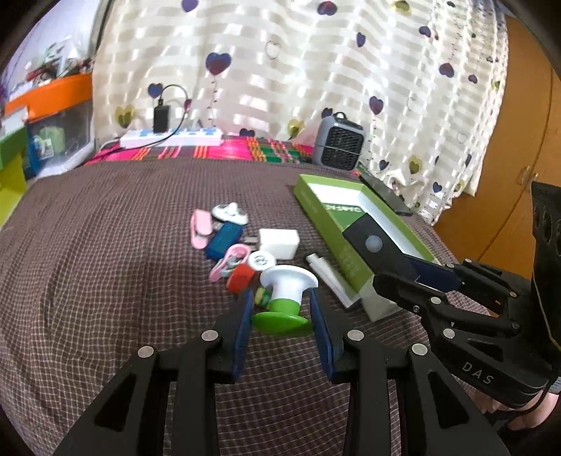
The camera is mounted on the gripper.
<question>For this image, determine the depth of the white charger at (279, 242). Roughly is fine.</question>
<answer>8 inches</answer>
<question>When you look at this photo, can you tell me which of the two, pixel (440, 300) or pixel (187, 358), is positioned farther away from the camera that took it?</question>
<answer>pixel (440, 300)</answer>
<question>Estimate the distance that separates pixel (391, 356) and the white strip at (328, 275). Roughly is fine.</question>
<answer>6 inches</answer>
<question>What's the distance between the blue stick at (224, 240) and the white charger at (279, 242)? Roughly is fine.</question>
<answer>2 inches</answer>
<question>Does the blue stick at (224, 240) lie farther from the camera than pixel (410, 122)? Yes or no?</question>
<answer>no</answer>
